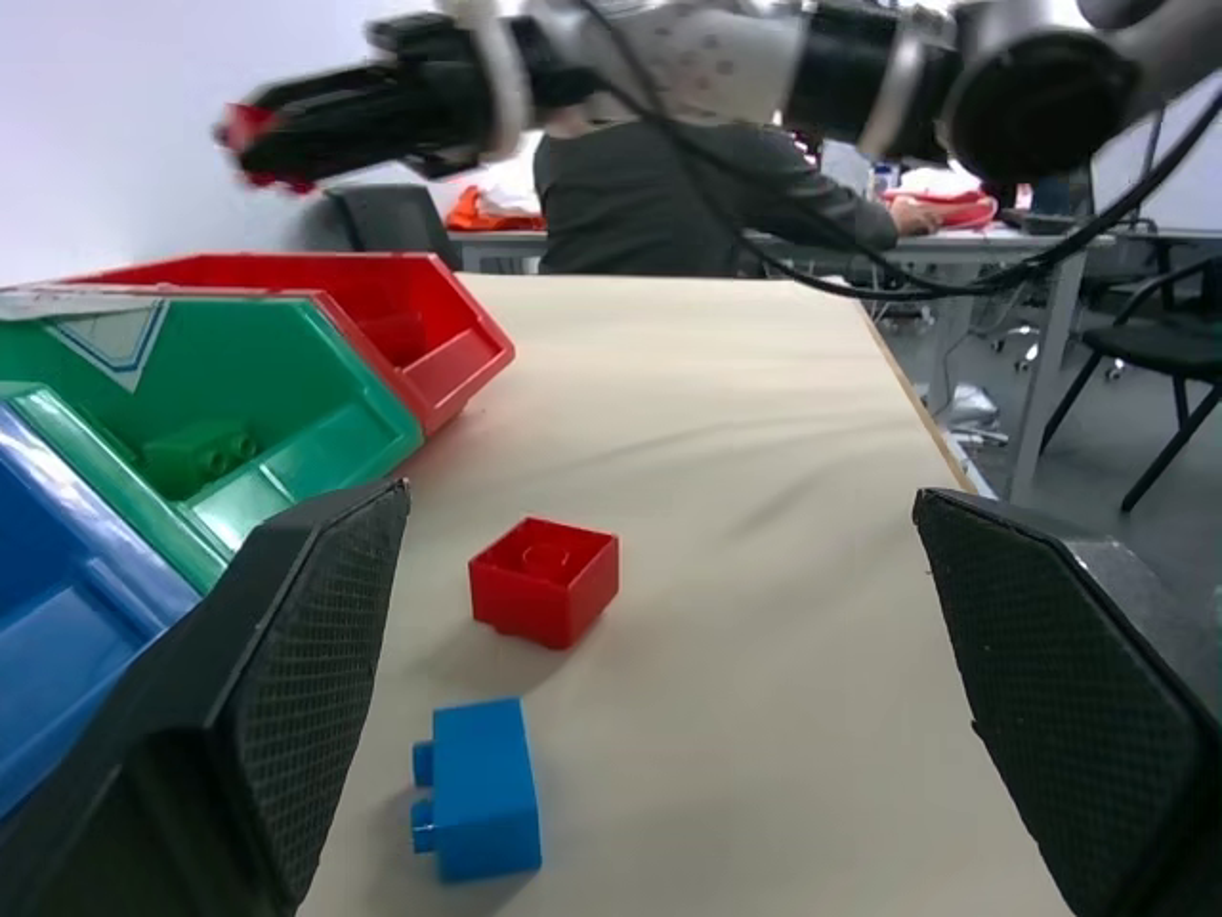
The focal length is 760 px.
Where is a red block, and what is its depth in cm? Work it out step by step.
Pixel: (545, 581)
Opposite edges: (469, 566), (611, 598)
Size in pixels = √((611 - 469)² + (598 - 566)²) = 146 px
True size ≈ 4.3 cm
Distance = focal length · true size / size in pixels = 760 · 4.3 / 146 = 22.4 cm
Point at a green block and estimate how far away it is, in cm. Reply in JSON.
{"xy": [239, 411], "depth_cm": 29.1}
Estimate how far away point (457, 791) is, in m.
0.14
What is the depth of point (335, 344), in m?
0.28
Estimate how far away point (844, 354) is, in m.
0.51
